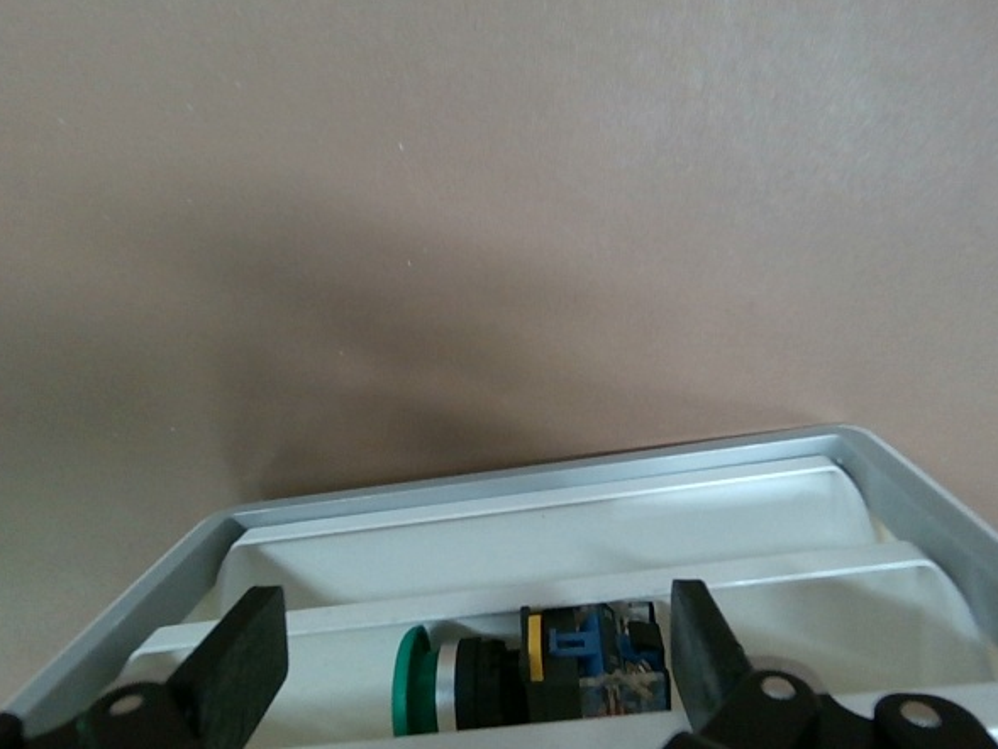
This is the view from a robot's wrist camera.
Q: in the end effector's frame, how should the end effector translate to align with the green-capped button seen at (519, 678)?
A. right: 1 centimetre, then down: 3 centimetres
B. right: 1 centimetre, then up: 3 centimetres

A

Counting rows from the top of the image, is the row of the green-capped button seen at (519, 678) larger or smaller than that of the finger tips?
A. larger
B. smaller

A

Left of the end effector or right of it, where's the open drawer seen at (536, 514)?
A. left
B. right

B

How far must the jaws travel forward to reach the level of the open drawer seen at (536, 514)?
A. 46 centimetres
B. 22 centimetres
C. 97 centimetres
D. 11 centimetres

D

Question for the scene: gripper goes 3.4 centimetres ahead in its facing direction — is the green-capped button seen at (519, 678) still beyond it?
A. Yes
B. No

B

